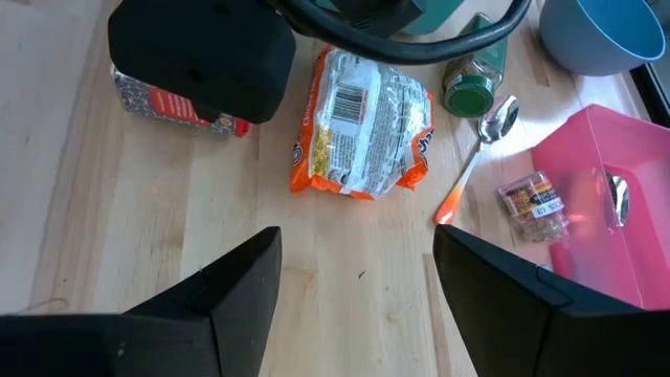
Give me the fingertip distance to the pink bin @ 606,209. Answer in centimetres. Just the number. 27.5
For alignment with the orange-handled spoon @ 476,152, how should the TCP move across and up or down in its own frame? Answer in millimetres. right by 129 / down by 30
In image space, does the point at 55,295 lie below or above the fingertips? below
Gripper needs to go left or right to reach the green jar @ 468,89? right
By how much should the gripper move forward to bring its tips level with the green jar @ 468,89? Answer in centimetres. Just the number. 22.8
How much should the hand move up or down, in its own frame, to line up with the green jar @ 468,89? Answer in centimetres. up by 2.9
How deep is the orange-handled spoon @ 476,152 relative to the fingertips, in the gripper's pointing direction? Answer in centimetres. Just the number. 22.6
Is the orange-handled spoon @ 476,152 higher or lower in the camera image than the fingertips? higher
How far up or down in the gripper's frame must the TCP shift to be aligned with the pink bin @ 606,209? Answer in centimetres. down by 6.1
